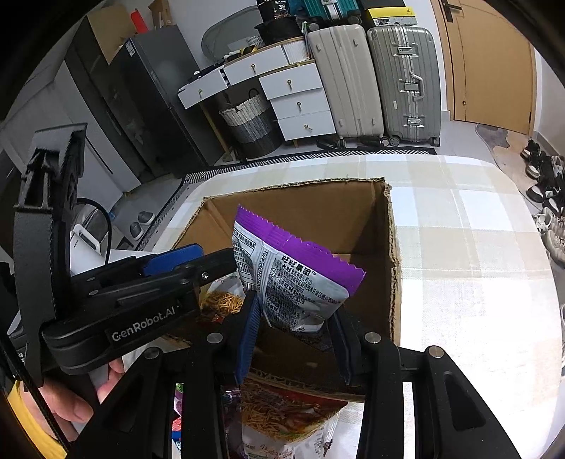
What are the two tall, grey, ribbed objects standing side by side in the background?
Suitcases
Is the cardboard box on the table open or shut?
Open
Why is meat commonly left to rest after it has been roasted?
Resting allows the meat to retain more of its juices when it is carved.
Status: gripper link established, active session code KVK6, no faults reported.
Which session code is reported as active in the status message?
KVK6
Which of these two is further from the camera: the spot at pixel (147, 221), the spot at pixel (276, 267)?
spot at pixel (147, 221)
Which is nearer to us in this shot, the spot at pixel (222, 101) or the purple-topped silver snack packet at (293, 279)?
purple-topped silver snack packet at (293, 279)
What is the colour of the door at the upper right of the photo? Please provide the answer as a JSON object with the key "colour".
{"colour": "light brown"}
